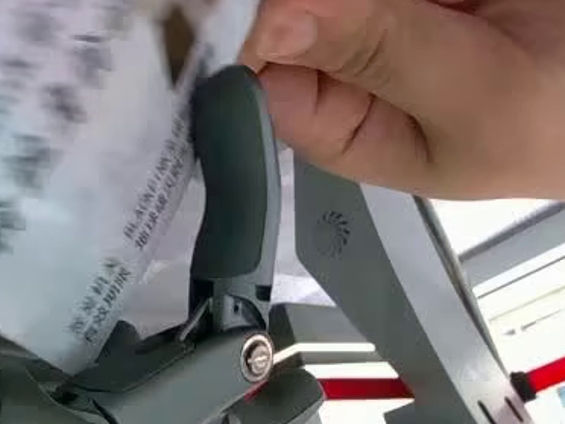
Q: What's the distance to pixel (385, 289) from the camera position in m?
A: About 1.18 meters.
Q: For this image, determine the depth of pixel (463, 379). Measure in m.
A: About 1.13 meters.
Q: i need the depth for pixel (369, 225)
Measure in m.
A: About 1.22 meters.
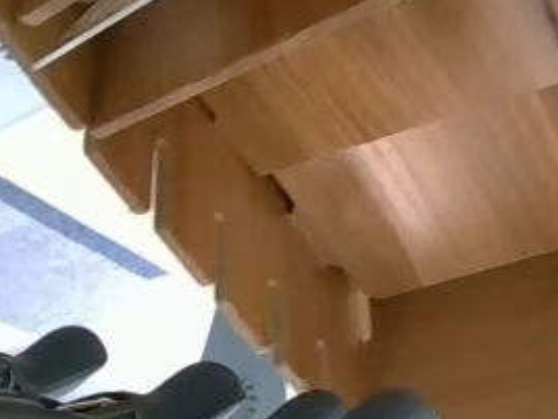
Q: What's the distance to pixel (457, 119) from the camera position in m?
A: About 0.22 meters.
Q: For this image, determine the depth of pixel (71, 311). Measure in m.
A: About 2.19 meters.
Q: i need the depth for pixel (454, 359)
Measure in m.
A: About 0.24 meters.
